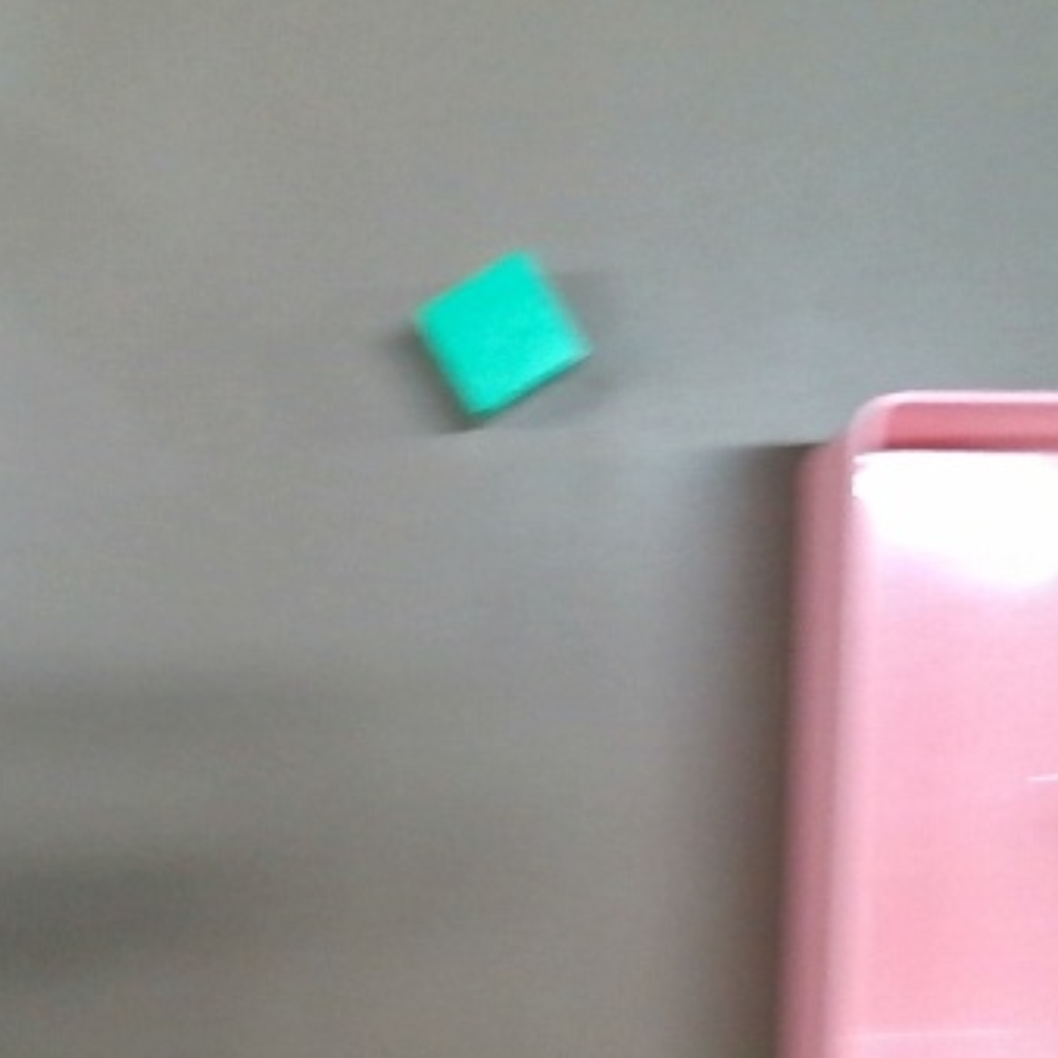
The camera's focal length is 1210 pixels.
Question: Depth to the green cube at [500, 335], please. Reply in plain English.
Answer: The green cube at [500, 335] appears at a camera distance of 47.6 centimetres.

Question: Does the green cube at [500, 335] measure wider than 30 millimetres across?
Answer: yes

